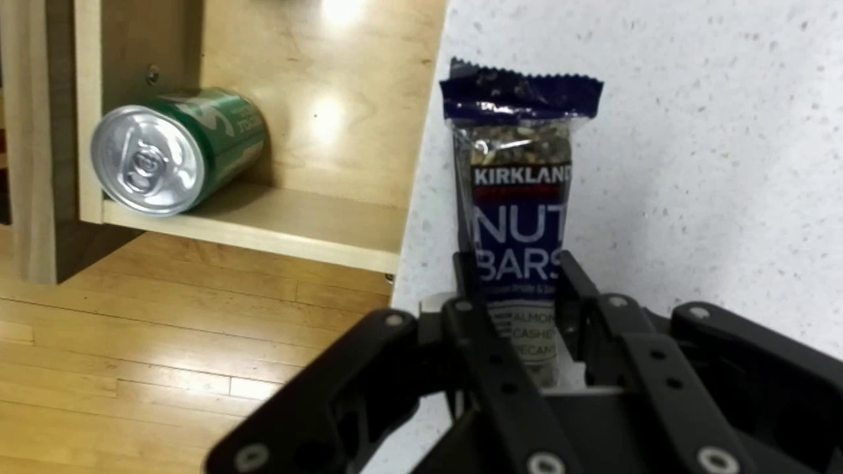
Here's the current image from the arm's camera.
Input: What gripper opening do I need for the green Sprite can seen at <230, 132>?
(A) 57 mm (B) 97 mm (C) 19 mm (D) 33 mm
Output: A
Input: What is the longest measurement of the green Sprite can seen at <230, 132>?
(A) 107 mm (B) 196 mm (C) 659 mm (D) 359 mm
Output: A
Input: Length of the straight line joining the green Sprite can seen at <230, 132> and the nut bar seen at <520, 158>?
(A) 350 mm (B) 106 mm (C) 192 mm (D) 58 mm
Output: C
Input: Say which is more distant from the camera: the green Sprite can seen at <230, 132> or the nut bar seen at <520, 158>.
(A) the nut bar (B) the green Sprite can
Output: B
